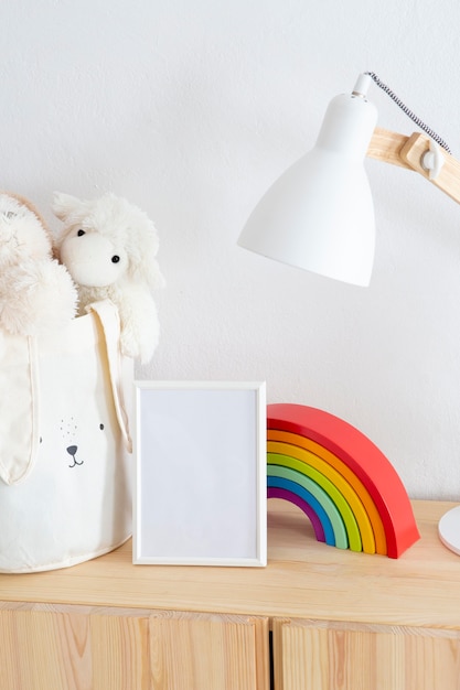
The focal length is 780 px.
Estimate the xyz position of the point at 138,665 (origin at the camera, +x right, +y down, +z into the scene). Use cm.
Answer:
(-10, 37, 89)

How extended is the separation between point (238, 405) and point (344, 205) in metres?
0.29

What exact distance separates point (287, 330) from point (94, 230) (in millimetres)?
335

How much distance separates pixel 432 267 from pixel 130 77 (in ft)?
1.71

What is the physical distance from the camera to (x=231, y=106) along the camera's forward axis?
1136 millimetres

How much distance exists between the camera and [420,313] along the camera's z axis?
1.16 meters

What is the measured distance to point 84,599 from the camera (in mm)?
908

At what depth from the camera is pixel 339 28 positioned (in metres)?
1.09

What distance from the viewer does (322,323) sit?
1183 mm

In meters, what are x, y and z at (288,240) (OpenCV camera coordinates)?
(0.06, -0.11, 0.84)

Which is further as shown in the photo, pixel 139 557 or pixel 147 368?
pixel 147 368

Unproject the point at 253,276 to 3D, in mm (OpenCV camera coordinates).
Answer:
(35, -104, 1183)

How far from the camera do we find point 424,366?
3.84 feet

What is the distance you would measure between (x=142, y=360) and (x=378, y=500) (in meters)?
0.36

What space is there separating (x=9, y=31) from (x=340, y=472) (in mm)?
800

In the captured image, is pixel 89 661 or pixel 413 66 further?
pixel 413 66

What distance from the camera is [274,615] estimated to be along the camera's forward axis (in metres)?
0.86

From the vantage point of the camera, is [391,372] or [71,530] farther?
[391,372]

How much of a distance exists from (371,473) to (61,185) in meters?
0.63

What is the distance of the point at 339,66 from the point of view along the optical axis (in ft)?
3.62

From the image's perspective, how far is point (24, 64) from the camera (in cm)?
117
